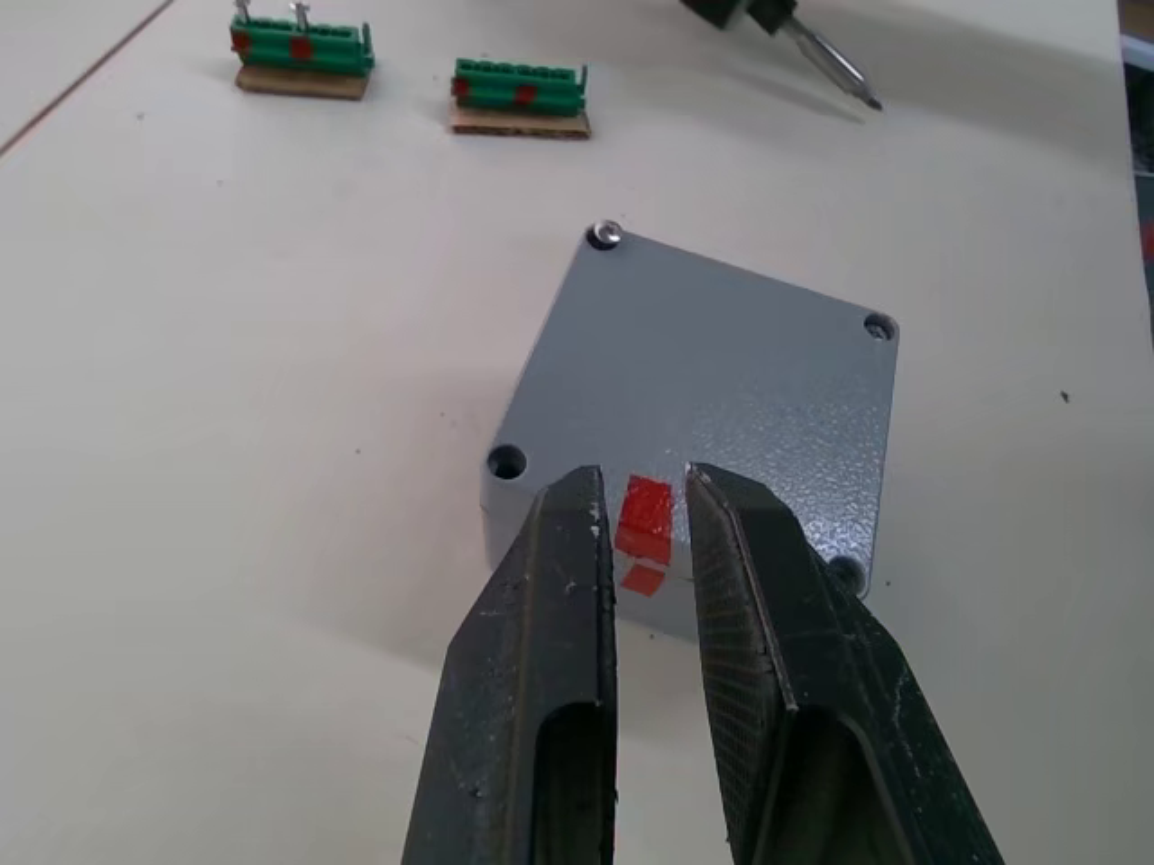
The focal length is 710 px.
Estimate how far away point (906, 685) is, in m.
0.063
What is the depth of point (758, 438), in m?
0.146
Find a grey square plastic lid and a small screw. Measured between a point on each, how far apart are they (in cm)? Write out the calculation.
Grey square plastic lid: pixel (675, 359), depth ≈ 15.4 cm
Small screw: pixel (603, 235), depth ≈ 16.4 cm
Difference in the image plane ≈ 3.3 cm
Depth difference = 16.4 - 15.4 = 1.0 cm
Total distance = √(difference in the image plane² + depth difference²) = √(3.3² + 1.0²) = 3.4 cm
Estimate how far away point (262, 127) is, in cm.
24.9
